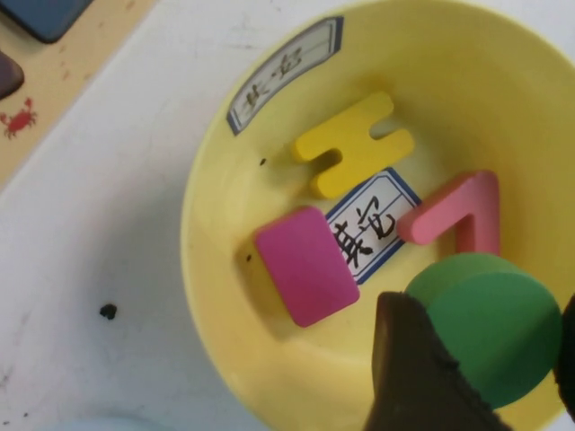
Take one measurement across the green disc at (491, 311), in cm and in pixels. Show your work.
Actual size ≈ 3.2 cm
Edge pixels: (453, 256), (540, 382)
Apparent size = √((540 − 453)² + (382 − 256)²) = 153 px
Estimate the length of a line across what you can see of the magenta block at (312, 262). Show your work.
Actual size ≈ 2.3 cm
Edge pixels: (274, 282), (339, 249)
Apparent size = √((339 − 274)² + (282 − 249)²) = 73 px
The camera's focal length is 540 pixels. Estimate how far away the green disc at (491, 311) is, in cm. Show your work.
Depth = focal length × actual size / apparent size = 540 × 3.2 / 153 = 11.3 cm
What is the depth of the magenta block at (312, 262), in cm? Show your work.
Depth = focal length × actual size / apparent size = 540 × 2.3 / 73 = 17.0 cm
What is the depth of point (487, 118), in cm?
17.1
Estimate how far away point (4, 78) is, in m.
0.170
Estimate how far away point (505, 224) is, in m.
0.182
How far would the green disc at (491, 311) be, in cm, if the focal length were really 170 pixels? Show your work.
Depth = focal length × actual size / apparent size = 170 × 3.2 / 153 = 3.6 cm
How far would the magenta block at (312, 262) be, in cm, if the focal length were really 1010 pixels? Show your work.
Depth = focal length × actual size / apparent size = 1010 × 2.3 / 73 = 31.8 cm
